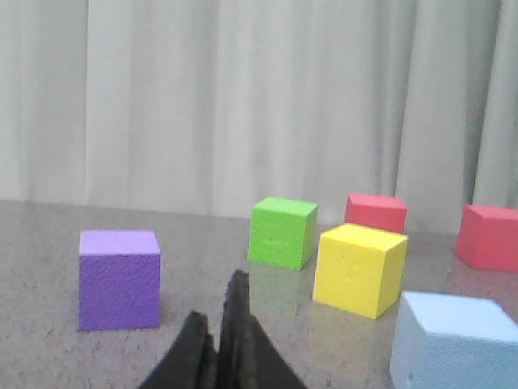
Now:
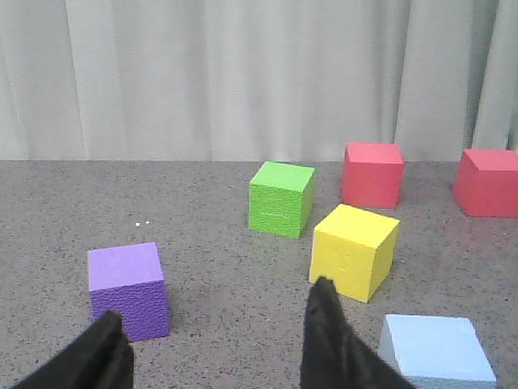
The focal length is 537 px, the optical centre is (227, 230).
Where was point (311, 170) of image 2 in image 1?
[314, 204]
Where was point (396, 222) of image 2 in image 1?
[404, 238]
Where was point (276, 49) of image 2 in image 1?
[281, 109]
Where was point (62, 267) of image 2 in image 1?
[47, 271]
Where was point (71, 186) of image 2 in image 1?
[67, 220]
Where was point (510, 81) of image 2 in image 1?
[505, 155]
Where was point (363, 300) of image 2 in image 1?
[371, 316]
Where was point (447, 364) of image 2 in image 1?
[475, 329]
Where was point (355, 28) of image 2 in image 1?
[357, 94]
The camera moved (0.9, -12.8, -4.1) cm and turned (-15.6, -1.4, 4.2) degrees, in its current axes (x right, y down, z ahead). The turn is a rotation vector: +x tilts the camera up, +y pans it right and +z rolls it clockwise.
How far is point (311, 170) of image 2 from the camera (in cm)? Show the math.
Same point in image 1: (314, 204)
Lens distortion: small
Corrected for the turn = (314, 204) rotated by (15.6, 1.4, -4.2) degrees = (325, 44)
Shift in y = 44 - 170 = -126 px
Pixels from centre = 44 - 230 = -186 px
Depth = (focal length * move down - pixels from centre * move ahead) / shift = (537 * (-12.8) - (-186) * (-4.1)) / (-126) = (-6873.6 - 762.6) / (-126) = -7636.2 / (-126) = 60.6 cm
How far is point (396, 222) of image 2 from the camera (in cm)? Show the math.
Same point in image 1: (404, 238)
Lens distortion: small
Corrected for the turn = (404, 238) rotated by (15.6, 1.4, -4.2) degrees = (420, 74)
Shift in y = 74 - 222 = -148 px
Pixels from centre = 74 - 230 = -156 px
Depth = (focal length * move down - pixels from centre * move ahead) / shift = (537 * (-12.8) - (-156) * (-4.1)) / (-148) = (-6873.6 - 639.6) / (-148) = -7513.2 / (-148) = 50.8 cm
